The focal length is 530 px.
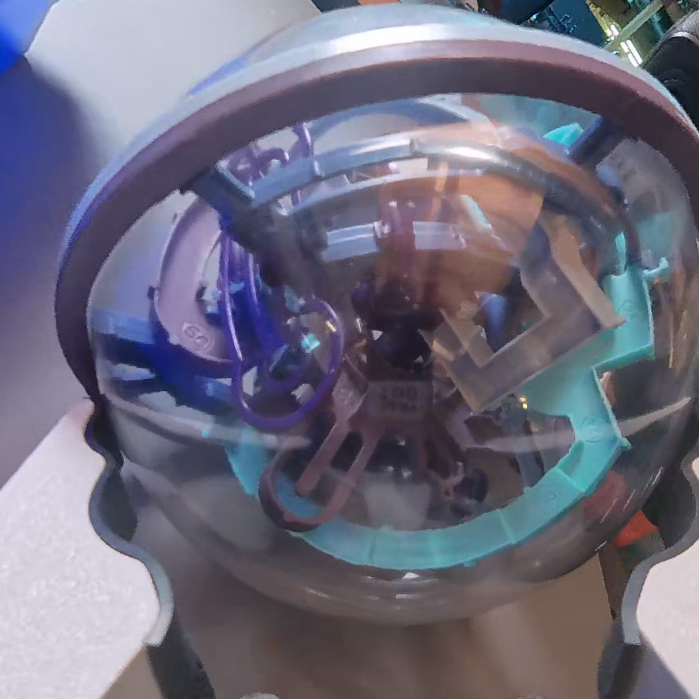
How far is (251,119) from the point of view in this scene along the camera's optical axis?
8.9cm

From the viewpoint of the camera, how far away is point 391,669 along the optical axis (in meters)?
0.192

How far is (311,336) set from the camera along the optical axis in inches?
4.07

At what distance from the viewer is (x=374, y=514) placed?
0.361 feet

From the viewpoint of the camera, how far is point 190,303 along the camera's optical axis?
0.105 meters

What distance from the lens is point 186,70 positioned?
35.4 cm

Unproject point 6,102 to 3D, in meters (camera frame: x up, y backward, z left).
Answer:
(0.092, -0.239, 0.130)

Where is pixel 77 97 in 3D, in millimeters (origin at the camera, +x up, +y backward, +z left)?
(108, -271, 118)

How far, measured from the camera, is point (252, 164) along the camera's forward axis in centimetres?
9.9

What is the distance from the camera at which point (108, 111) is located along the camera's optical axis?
0.916 feet

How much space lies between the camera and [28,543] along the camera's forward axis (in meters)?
0.083

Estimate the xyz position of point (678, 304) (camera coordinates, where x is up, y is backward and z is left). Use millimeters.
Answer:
(8, -103, -66)
